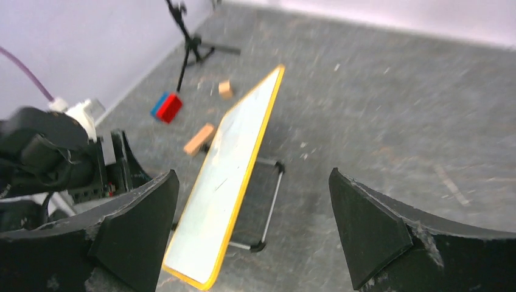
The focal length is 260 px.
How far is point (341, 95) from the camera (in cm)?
51.9
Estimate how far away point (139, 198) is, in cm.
10.1
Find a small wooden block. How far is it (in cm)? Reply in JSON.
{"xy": [205, 135], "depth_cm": 53.5}
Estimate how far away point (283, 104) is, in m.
0.543
